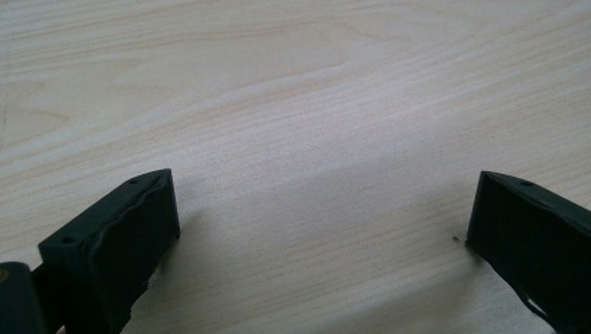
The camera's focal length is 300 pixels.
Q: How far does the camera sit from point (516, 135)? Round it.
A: 12 cm
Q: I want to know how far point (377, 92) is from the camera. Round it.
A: 13 cm
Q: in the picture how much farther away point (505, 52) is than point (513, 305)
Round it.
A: 4 cm
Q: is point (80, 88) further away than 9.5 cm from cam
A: Yep
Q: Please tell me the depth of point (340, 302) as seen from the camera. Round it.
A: 10 cm
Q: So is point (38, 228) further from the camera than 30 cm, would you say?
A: Nope
